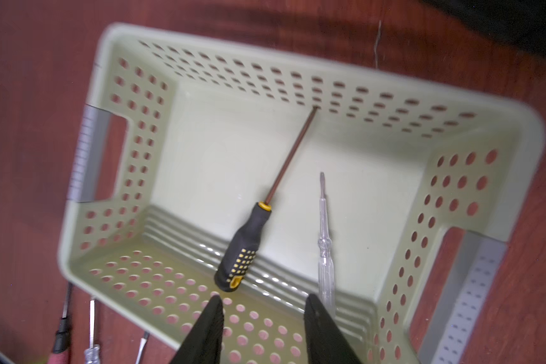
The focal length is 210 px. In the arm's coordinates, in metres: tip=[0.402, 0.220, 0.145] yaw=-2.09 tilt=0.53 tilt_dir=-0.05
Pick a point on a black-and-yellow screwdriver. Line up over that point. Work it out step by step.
Black-and-yellow screwdriver: at (245, 243)
Going straight down, the gripper lands at: (300, 241)
Offset right in the image ≈ -0.050 m
Offset up in the image ≈ -0.001 m
Image right, in the arm's axes = (cos(yaw), sin(yaw)) = (cos(-2.09), sin(-2.09)) = (-0.496, -0.868)
Image up, in the arm's axes = (-sin(yaw), cos(yaw)) = (0.868, -0.496)
Move = offset right × image right + offset up × image up = -0.050 × (-0.496, -0.868) + (-0.001) × (0.868, -0.496) = (0.024, 0.044) m
Target = tip + move = (0.402, 0.220) + (0.024, 0.044) = (0.426, 0.264) m
Distance to move = √(0.024² + 0.044²) = 0.050 m
Already lined up (within 0.02 m)? 0.050 ≥ 0.02, so no
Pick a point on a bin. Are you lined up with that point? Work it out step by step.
Bin: at (110, 35)
Going straight down, the gripper lands at: (300, 241)
Offset right in the image ≈ -0.146 m
Offset up in the image ≈ 0.165 m
Image right, in the arm's axes = (cos(yaw), sin(yaw)) = (cos(-2.09), sin(-2.09)) = (-0.496, -0.868)
Image up, in the arm's axes = (-sin(yaw), cos(yaw)) = (0.868, -0.496)
Move = offset right × image right + offset up × image up = -0.146 × (-0.496, -0.868) + 0.165 × (0.868, -0.496) = (0.216, 0.045) m
Target = tip + move = (0.402, 0.220) + (0.216, 0.045) = (0.618, 0.265) m
Distance to move = √(0.216² + 0.045²) = 0.221 m
Lined up (within 0.02 m)? 0.221 ≥ 0.02, so no
